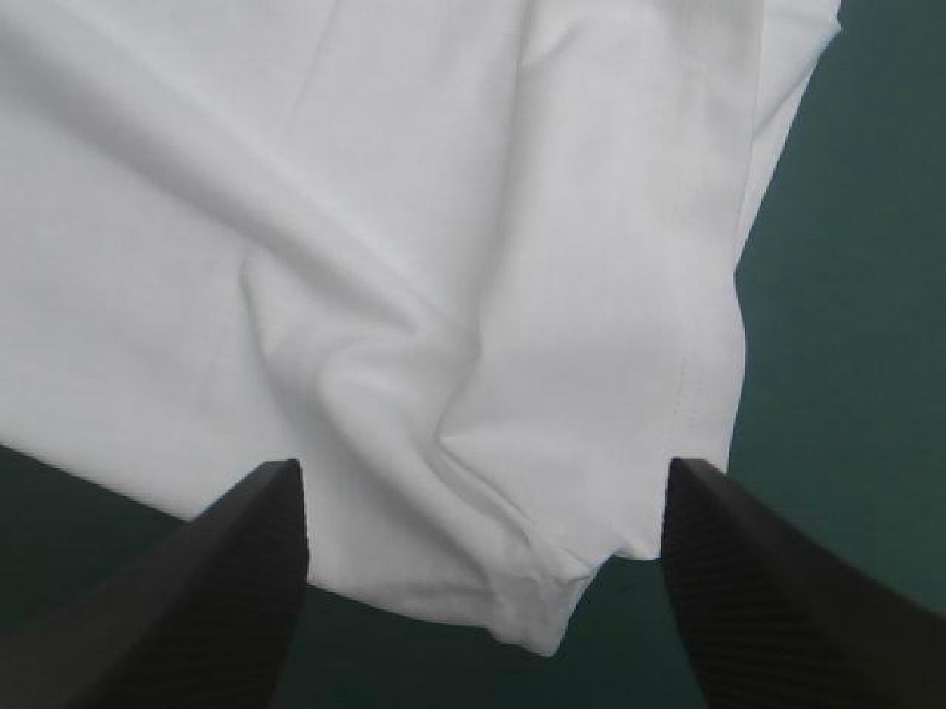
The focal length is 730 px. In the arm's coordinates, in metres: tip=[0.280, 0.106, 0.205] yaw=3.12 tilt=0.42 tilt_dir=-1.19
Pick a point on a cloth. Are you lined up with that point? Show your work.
Cloth: at (411, 247)
Spot straight below the gripper: (539, 423)
Gap right in the picture ~ -0.046 m
Gap up in the picture ~ 0.061 m
Picture right, in the arm's axes = (cos(yaw), sin(yaw)) = (cos(3.12), sin(3.12)) = (-1.000, 0.022)
Picture up, in the arm's axes = (-sin(yaw), cos(yaw)) = (-0.022, -1.000)
Move = gap right * picture right + gap up * picture up = -0.046 * (-1.000, 0.022) + 0.061 * (-0.022, -1.000) = (0.045, -0.062) m
New position = tip + move = (0.280, 0.106) + (0.045, -0.062) = (0.325, 0.044) m
Distance to move = sqrt(0.045**2 + (-0.062)**2) = 0.077 m
Lined up (within 0.02 m)? 0.077 >= 0.02, so no
